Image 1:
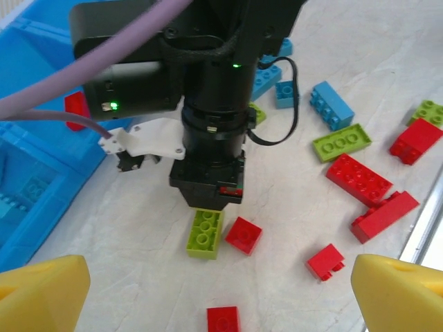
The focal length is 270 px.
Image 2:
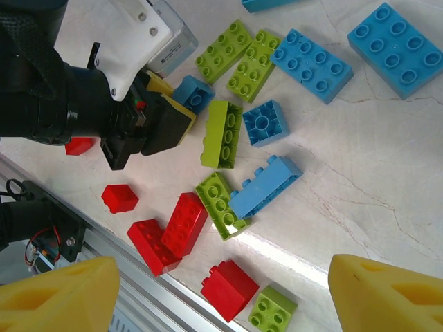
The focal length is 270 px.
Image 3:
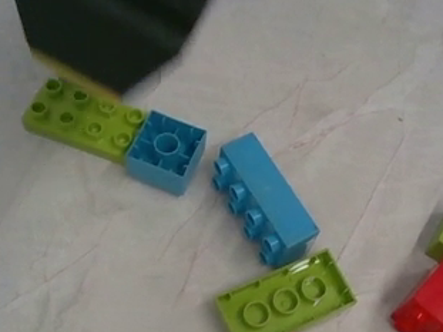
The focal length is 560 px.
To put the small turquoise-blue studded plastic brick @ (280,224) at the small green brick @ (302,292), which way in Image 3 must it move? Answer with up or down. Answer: Down
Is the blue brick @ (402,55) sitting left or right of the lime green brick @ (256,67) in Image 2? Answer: Right
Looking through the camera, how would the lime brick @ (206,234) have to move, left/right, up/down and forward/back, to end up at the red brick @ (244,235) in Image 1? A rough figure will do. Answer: 4 cm right, then 0 cm down, then 0 cm back
